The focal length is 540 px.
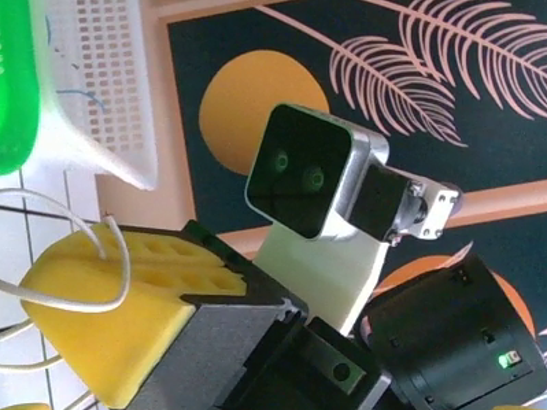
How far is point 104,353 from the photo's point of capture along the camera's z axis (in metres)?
0.132

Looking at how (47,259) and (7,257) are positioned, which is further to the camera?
(7,257)

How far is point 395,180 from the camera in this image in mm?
181

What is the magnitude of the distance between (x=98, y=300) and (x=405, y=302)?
0.154m

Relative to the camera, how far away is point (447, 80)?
0.751 metres

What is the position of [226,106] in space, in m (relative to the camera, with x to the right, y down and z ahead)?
(-0.065, -0.137, 0.763)

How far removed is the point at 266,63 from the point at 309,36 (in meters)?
0.070

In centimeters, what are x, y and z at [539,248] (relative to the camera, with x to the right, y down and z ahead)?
(35.2, 5.8, 72.1)

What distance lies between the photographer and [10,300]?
0.434 meters

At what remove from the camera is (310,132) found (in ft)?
0.629

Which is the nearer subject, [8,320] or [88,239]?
[88,239]

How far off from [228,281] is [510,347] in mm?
131

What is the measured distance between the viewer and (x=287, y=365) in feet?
0.594

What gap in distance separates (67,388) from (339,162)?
43.7 centimetres

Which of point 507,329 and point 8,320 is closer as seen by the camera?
point 507,329

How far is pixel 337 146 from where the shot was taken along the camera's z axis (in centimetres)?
18.4

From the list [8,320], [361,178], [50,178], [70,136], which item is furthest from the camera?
[50,178]

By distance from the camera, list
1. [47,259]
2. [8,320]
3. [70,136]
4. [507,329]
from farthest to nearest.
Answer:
[8,320]
[70,136]
[507,329]
[47,259]

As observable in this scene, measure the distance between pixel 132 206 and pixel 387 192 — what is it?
2.018 feet

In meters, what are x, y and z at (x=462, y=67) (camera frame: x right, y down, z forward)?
(0.257, -0.186, 0.751)

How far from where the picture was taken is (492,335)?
8.80 inches

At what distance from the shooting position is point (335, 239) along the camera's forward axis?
0.638 ft

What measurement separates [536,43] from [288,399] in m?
0.731
